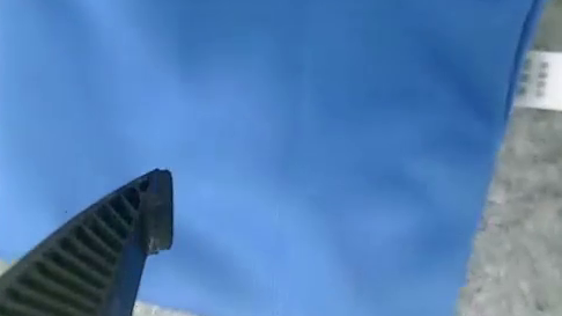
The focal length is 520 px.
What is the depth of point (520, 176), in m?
0.15
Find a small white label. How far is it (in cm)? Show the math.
Pixel: (544, 80)
Edges: (539, 108), (542, 51)
Apparent span = √((542 - 539)² + (108 - 51)²) = 57 px
Real span ≈ 1.6 cm
Depth = focal length × real span / apparent span = 520 × 1.6 / 57 = 14.6 cm
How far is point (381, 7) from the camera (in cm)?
14.9
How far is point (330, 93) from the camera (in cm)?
15.7
